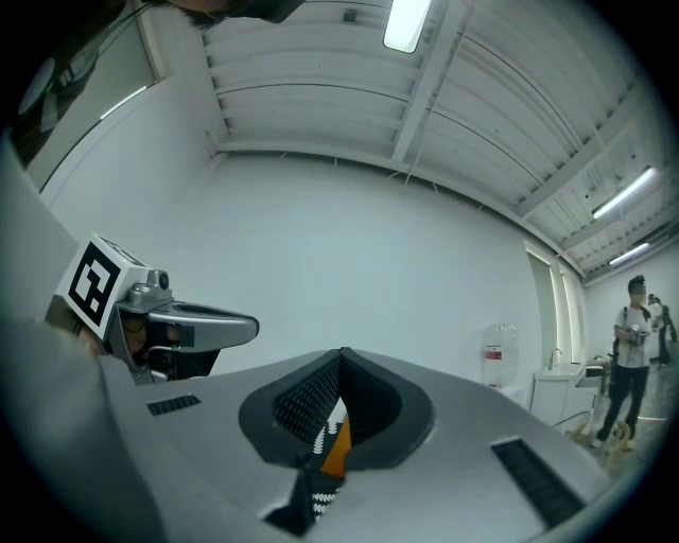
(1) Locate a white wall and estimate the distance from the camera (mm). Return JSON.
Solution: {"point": [351, 244], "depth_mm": 1112}
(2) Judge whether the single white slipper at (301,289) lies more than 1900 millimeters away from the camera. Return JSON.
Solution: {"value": null}
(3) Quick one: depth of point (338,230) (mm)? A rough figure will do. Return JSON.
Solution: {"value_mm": 1140}
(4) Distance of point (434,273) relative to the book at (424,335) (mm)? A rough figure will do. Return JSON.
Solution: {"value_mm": null}
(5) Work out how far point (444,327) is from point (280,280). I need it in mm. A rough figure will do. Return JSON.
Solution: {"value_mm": 1153}
